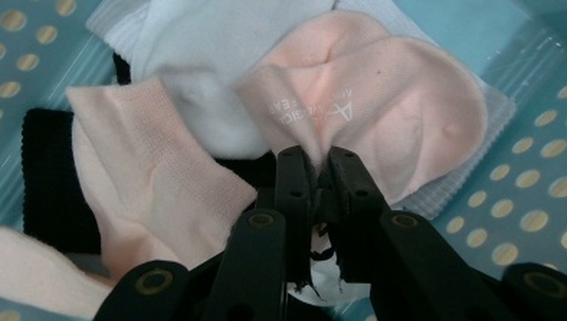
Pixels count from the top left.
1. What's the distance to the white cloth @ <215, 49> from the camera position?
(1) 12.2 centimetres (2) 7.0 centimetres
(1)
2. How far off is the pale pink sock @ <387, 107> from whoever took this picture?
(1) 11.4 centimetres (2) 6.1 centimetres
(1)
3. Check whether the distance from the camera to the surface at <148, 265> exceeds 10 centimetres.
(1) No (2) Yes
(1)
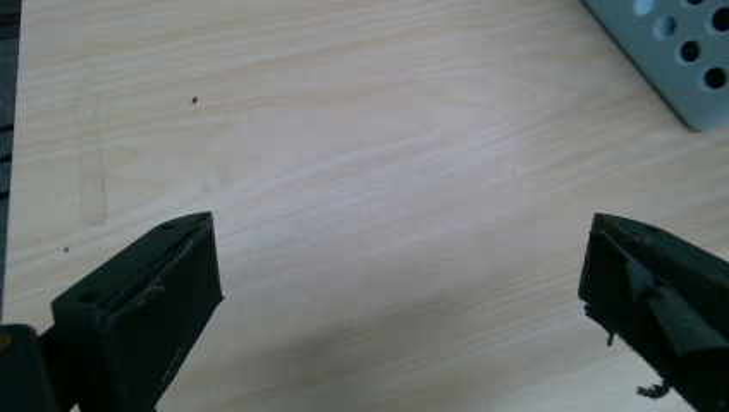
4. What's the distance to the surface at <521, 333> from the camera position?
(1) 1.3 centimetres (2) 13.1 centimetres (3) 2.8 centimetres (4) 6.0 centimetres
(2)
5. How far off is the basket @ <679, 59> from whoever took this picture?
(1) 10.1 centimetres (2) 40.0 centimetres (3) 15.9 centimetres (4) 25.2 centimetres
(3)
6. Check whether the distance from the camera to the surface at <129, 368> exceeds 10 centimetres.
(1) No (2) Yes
(1)
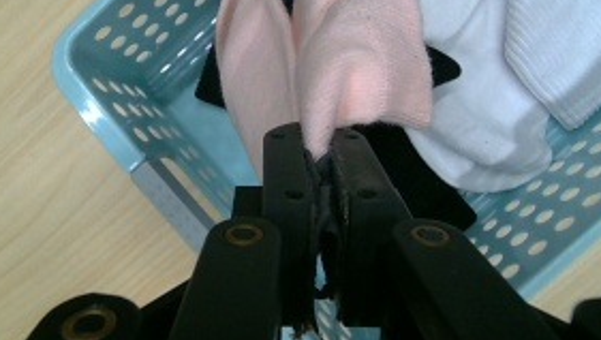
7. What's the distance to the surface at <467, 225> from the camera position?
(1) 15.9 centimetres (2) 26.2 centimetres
(2)
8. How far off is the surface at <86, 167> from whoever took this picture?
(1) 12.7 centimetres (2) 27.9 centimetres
(2)
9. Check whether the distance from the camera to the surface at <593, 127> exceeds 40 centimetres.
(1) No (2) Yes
(1)
